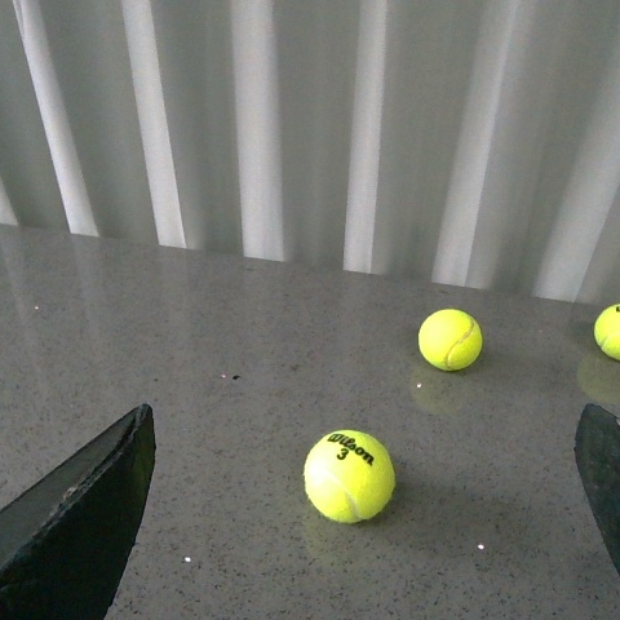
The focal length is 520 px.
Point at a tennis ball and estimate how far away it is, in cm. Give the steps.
Pixel: (350, 477)
Opposite edges: (350, 430), (350, 523)
Size in pixels = 523 − 430 = 93 px
Actual size ≈ 6.6 cm
Distance = focal length × actual size / size in pixels = 520 × 6.6 / 93 = 36.9 cm
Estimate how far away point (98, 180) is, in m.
0.789
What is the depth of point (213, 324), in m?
0.622
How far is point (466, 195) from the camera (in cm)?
66.2
